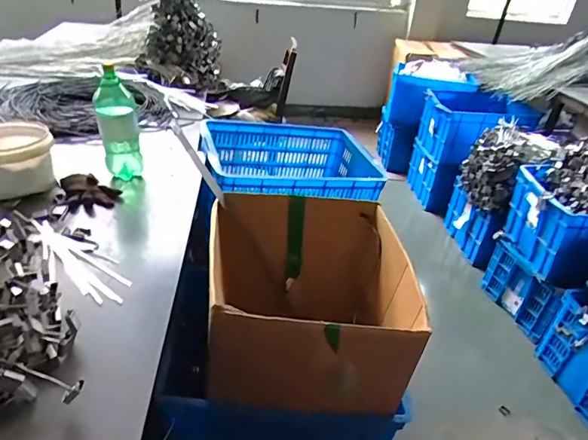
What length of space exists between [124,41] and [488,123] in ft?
7.090

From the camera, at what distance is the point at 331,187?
1.449 m

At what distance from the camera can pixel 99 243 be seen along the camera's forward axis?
1036mm

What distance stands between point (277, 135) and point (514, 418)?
1.438 m

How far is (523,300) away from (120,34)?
8.064 feet

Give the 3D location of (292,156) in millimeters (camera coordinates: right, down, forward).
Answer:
(-8, -279, 1895)

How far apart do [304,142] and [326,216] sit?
0.668m

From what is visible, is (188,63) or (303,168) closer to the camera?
(303,168)

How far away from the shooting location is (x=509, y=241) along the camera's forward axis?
2.096m

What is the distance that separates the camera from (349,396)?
101.2 cm

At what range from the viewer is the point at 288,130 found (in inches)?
71.76

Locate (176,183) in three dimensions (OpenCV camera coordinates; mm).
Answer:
(-356, -110, 1305)

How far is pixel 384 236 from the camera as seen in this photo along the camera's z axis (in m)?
1.237

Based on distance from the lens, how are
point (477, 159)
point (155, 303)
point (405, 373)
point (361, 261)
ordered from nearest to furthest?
point (155, 303), point (405, 373), point (361, 261), point (477, 159)

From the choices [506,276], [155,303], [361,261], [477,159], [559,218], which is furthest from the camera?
[477,159]

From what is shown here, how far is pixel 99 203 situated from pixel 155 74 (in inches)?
44.89

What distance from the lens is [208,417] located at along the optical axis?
3.738ft

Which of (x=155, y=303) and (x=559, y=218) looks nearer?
(x=155, y=303)

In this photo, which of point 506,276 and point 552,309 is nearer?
point 552,309

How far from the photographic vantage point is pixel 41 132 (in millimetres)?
1230

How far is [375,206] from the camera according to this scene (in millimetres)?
1239

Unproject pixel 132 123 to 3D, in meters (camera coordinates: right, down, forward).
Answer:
(-0.456, -0.271, 1.221)

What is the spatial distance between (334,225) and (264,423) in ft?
1.970
